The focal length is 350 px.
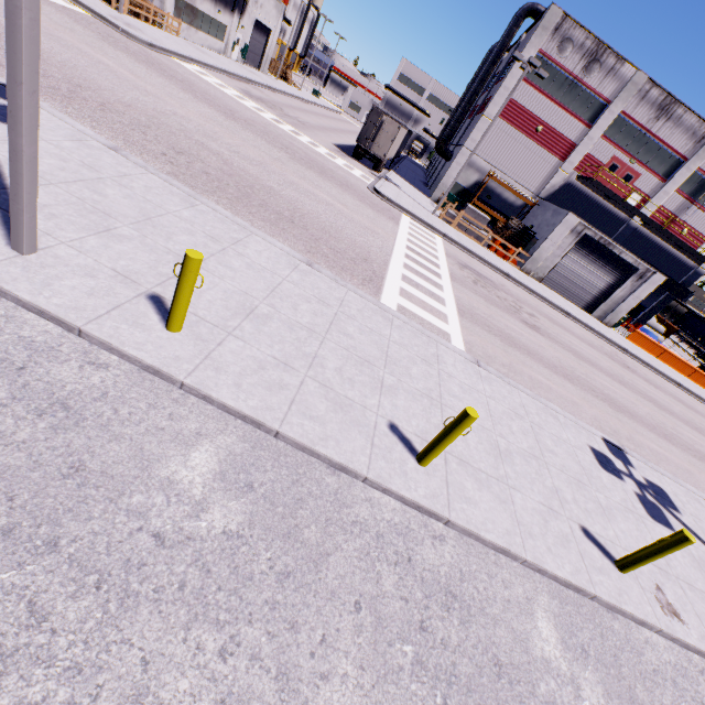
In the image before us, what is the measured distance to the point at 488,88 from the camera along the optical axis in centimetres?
3766

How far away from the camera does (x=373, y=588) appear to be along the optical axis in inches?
146

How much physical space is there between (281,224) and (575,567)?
10.3 metres

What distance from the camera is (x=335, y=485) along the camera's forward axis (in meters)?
4.43

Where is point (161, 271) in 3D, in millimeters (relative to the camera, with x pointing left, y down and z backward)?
(3046, -1290, -5617)

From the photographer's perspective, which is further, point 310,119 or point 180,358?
point 310,119

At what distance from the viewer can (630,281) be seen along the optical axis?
2630 cm

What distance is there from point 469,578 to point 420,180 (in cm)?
4648

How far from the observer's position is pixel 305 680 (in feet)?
9.48

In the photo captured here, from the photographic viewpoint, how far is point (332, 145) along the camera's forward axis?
28.7 metres

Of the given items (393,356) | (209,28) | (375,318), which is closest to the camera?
(393,356)

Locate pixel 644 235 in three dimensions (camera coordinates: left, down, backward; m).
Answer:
(-26.20, -10.51, -31.58)

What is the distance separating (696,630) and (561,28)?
36015 mm

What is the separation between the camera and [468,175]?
103 ft

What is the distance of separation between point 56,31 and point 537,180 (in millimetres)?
32602

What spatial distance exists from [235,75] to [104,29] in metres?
14.0

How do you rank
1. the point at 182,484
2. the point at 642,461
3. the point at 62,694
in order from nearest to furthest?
the point at 62,694
the point at 182,484
the point at 642,461

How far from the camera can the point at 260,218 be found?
995 cm

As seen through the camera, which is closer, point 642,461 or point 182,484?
point 182,484

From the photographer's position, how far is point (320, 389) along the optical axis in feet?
17.7

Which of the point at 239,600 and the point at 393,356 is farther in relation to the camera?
the point at 393,356

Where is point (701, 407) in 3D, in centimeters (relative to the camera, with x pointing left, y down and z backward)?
(-2327, 364, -2353)

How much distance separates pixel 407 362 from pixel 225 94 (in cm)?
2365
